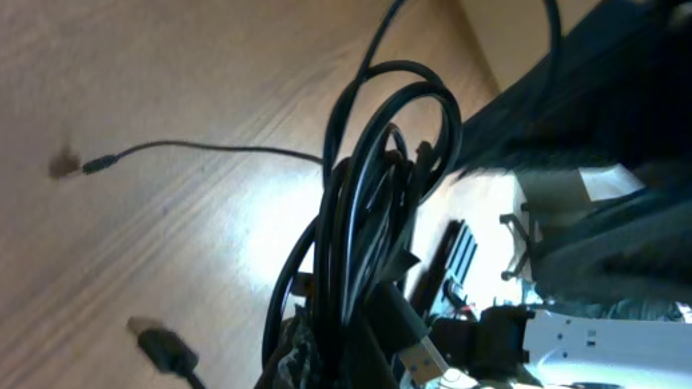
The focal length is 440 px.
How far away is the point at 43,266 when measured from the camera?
0.299 meters

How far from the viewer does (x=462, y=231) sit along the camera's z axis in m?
0.690

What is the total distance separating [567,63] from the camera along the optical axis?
14.3 centimetres

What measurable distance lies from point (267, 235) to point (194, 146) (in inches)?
4.53

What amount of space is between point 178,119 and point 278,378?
35.8cm

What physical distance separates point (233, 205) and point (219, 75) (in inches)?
5.00

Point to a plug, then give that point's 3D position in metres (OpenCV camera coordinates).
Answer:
(152,340), at (-0.156, 0.117, 0.349)

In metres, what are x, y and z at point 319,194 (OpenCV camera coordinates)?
(-0.030, 0.000, 0.498)

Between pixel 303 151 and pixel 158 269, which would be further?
pixel 303 151

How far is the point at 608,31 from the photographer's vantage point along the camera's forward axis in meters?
0.140

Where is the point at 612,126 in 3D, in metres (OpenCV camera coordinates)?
(0.097, -0.025, 0.157)

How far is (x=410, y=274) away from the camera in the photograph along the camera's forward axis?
607mm

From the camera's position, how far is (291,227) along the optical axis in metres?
0.463

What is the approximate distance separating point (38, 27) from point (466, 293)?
23.44 inches

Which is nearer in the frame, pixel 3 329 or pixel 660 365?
pixel 3 329

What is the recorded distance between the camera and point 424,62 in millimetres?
692

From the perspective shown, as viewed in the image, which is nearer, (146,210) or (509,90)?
(509,90)

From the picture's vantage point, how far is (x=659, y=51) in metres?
0.140
